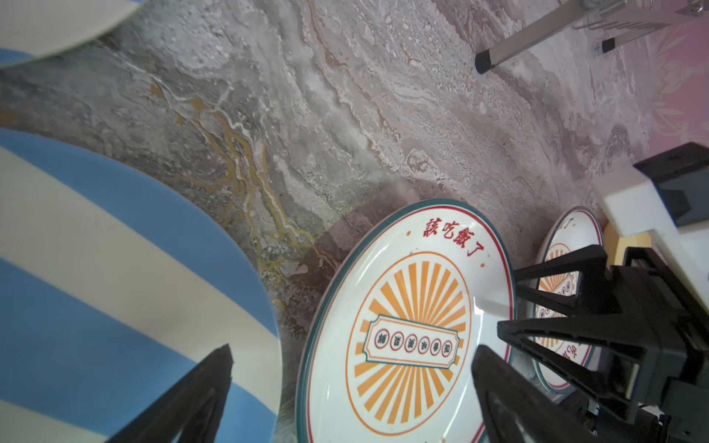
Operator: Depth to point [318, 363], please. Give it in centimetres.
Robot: 13.1 centimeters
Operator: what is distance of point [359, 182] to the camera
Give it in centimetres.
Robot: 16.1 centimeters
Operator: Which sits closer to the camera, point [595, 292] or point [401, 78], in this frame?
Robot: point [401, 78]
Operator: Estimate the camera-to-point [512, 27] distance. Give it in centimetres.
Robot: 24.1 centimeters
